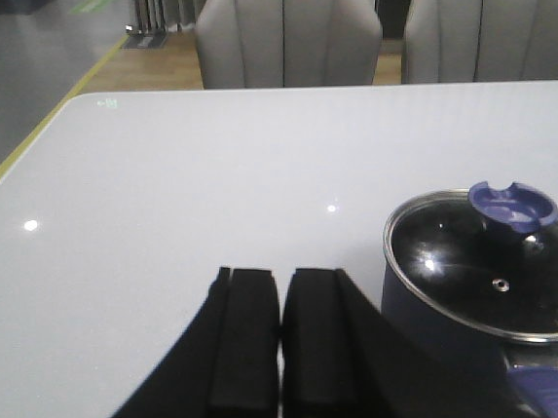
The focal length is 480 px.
pixel (47, 254) → pixel (284, 240) length (centimeters) = 25.1
estimated depth of pixel (427, 91) (centimeters) = 86.0
pixel (238, 168) distance from viewpoint (centimeters) = 64.9
depth to pixel (308, 94) (centimeters) = 85.5
nearer the camera, pixel (206, 315) or pixel (284, 240) = pixel (206, 315)
camera depth of pixel (409, 401) (centimeters) = 6.4
depth reading for pixel (47, 254) (centimeters) = 51.3
